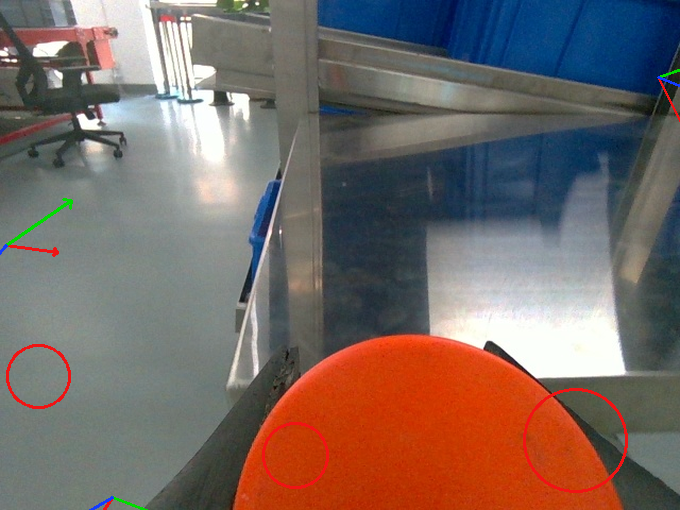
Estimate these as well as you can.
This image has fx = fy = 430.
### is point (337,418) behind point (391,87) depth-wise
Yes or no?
No

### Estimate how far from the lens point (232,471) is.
6.3 cm

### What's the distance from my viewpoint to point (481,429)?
6.1 cm

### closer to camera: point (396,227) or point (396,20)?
Point (396,227)

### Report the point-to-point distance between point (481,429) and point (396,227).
30.6 cm

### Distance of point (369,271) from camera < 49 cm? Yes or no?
Yes

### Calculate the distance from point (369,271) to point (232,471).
23.5 cm

